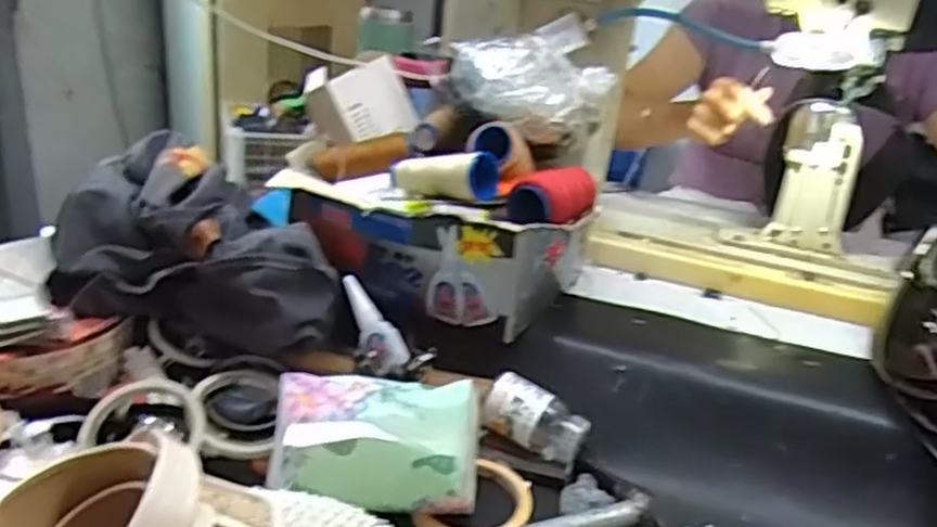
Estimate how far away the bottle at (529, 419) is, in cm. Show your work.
Opposite edges: (488, 393), (582, 444)
True size ≈ 9.1 cm
Apparent size = √((582 − 488)² + (444 − 393)²) = 107 px
Focal length ≈ 790 px
Depth = focal length × true size ÷ apparent size = 790 × 9.1 ÷ 107 = 67.2 cm
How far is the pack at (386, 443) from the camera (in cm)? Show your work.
Opposite edges: (275, 439), (478, 448)
True size ≈ 15.1 cm
Apparent size = √((478 − 275)² + (448 − 439)²) = 203 px
Depth = focal length × true size ÷ apparent size = 790 × 15.1 ÷ 203 = 58.8 cm
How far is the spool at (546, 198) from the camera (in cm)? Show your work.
Opposite edges: (506, 200), (596, 193)
True size ≈ 8.3 cm
Apparent size = √((596 − 506)² + (200 − 193)²) = 90 px
Depth = focal length × true size ÷ apparent size = 790 × 8.3 ÷ 90 = 72.9 cm
